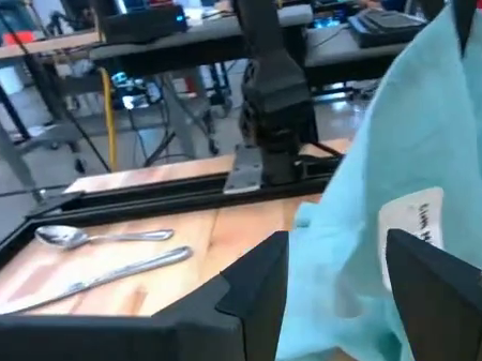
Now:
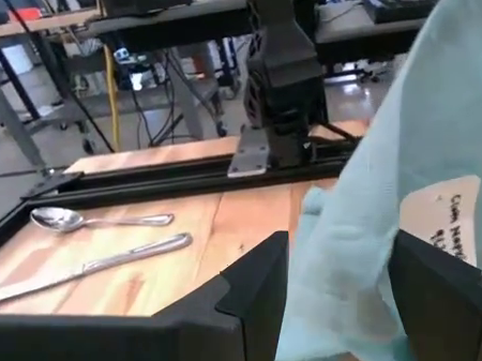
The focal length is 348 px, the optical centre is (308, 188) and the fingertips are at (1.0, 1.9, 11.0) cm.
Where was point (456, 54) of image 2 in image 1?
[417, 93]
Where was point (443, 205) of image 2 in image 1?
[414, 213]
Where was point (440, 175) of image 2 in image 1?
[410, 187]
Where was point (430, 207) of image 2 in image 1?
[403, 215]
